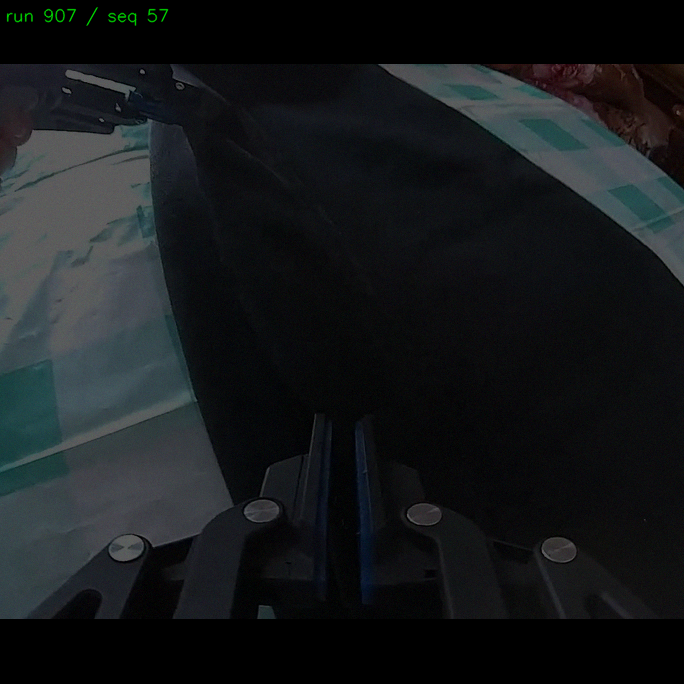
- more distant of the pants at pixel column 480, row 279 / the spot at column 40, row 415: pants at pixel column 480, row 279
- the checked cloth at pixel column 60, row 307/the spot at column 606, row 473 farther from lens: checked cloth at pixel column 60, row 307
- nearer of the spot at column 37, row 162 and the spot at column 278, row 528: spot at column 278, row 528
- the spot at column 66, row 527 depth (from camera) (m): 0.121
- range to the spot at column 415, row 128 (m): 0.273
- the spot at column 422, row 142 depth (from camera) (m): 0.261
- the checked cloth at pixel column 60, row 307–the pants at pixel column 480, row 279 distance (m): 0.201
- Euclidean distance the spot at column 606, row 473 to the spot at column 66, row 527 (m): 0.207
